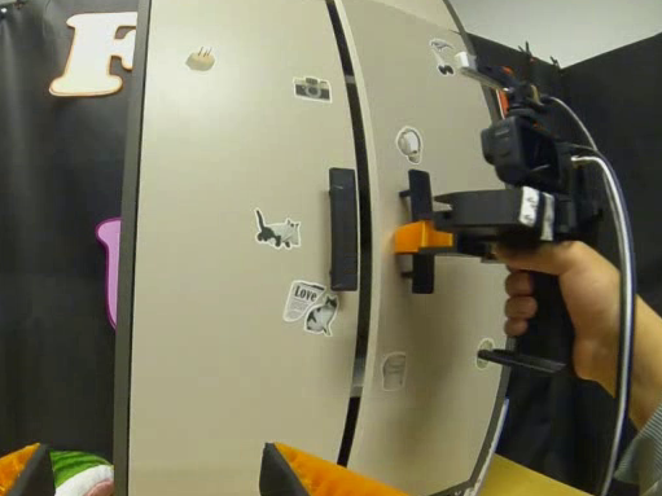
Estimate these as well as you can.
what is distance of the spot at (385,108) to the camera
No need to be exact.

46 cm

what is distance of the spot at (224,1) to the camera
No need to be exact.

46 cm

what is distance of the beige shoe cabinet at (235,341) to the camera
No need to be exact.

41 cm

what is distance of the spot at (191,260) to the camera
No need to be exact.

40 cm

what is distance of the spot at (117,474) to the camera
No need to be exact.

35 cm

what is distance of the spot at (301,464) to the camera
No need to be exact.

13 cm

